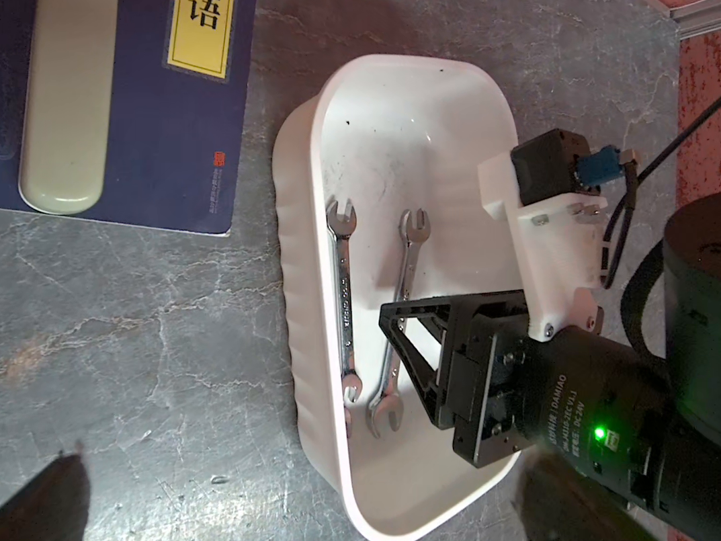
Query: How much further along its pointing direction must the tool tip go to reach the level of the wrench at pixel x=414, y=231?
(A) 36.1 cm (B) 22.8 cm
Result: B
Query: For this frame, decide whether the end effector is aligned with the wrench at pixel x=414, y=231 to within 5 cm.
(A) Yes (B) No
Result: B
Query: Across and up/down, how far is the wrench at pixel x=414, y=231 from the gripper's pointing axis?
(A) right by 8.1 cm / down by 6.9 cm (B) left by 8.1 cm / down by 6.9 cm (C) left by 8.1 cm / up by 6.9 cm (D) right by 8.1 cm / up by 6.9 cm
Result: A
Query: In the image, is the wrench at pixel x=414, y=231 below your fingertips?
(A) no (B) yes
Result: A
